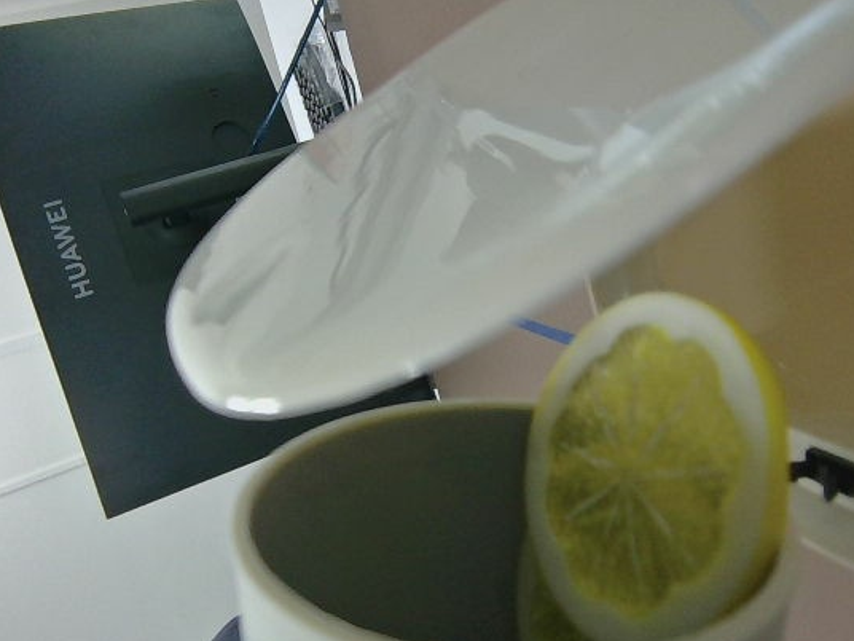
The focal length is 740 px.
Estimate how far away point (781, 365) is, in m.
0.206
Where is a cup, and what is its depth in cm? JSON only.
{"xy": [381, 522], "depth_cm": 14.7}
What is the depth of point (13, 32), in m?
0.786
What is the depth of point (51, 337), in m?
0.724
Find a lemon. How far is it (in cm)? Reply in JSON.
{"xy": [657, 480], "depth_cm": 12.7}
